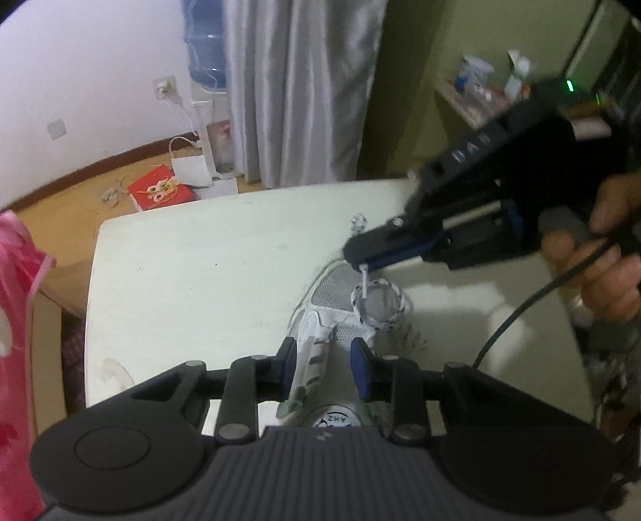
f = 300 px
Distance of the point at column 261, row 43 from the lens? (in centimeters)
55.0 cm
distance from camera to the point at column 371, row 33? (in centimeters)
42.7 cm
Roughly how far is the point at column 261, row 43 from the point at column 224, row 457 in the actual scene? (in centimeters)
77.9 cm
